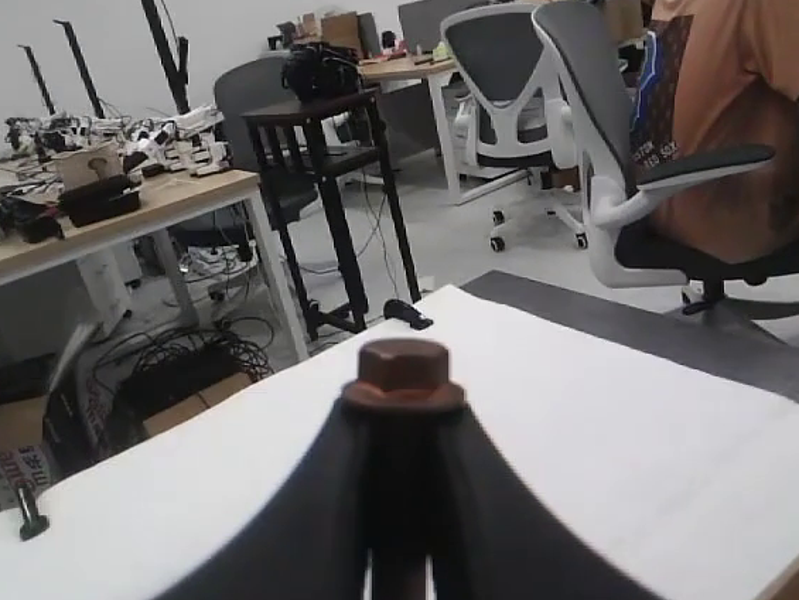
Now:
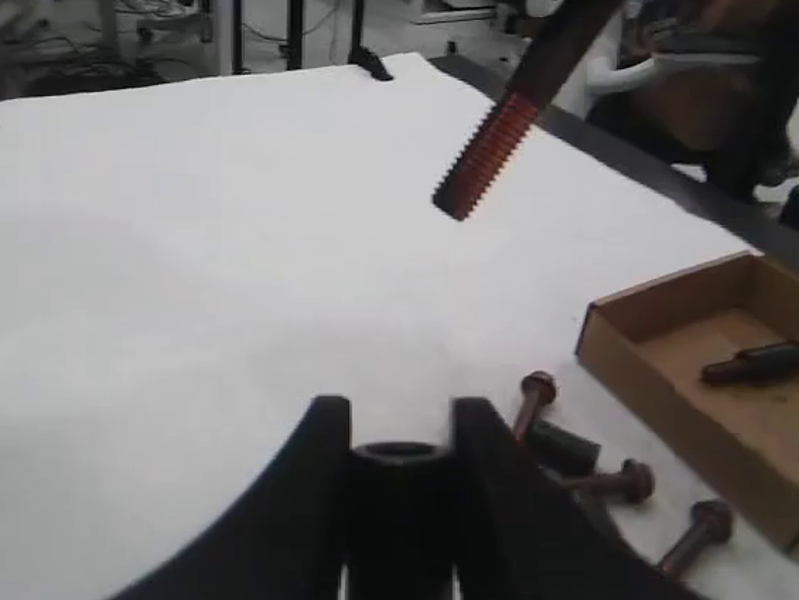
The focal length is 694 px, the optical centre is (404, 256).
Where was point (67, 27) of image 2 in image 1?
[148, 311]
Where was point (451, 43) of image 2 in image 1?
[497, 212]
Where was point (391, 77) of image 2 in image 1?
[429, 321]
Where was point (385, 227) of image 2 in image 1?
hidden
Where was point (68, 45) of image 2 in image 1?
[152, 329]
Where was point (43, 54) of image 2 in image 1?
[131, 344]
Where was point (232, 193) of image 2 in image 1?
hidden
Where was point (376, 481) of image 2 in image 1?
moved
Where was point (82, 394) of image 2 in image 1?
out of view
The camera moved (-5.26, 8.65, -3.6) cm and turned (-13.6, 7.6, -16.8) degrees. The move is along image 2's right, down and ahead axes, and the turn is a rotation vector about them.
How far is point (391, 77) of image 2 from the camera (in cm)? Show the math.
In image 1: (429, 321)
Lens distortion: small
Without the rotation = (429, 321) rotated by (13.6, -7.6, 16.8) degrees = (342, 148)
Shift in y = 148 − 77 = 71 px
Pixels from centre = 148 − 256 = -108 px
Depth = (focal length × move down − pixels from centre × move ahead) / shift = (694 × 8.65 − (-108) × (-3.6)) / 71 = (6003.1 − 388.8) / 71 = 5614.3 / 71 = 79.1 cm
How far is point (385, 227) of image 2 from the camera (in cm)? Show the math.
In image 1: hidden, so can't triangulate
Depth ≈ 52.3 cm
